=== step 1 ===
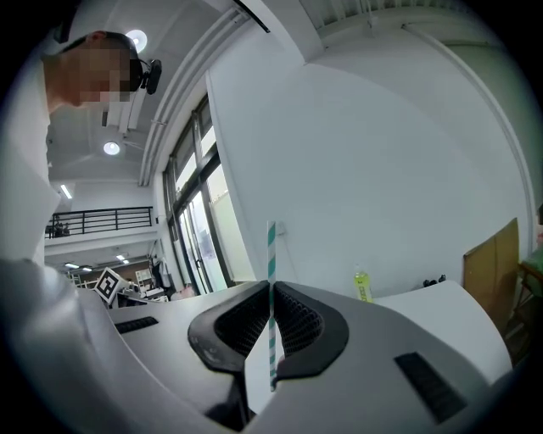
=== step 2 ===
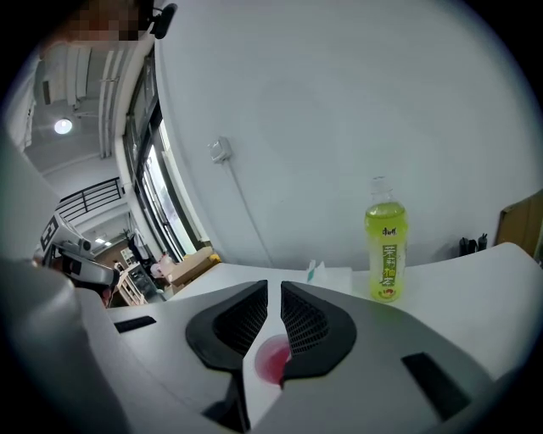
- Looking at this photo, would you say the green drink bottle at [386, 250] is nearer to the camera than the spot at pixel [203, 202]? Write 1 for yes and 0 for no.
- 1
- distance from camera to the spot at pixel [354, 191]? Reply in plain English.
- Somewhere near 13.0in.
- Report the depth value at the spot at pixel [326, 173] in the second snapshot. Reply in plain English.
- The camera is 13.7in from the spot at pixel [326, 173] in the second snapshot.
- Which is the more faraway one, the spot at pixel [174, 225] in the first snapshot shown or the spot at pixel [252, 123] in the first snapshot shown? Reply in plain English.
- It's the spot at pixel [174, 225] in the first snapshot shown.
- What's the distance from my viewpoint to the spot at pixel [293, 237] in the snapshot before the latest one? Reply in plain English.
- It's 32.2in away.
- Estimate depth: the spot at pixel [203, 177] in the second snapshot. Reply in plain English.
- Maybe 22.5in.
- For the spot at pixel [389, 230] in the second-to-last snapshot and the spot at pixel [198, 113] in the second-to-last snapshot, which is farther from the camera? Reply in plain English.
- The farther one is the spot at pixel [198, 113] in the second-to-last snapshot.
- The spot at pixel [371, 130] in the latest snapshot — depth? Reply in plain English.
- It's about 9.8in away.
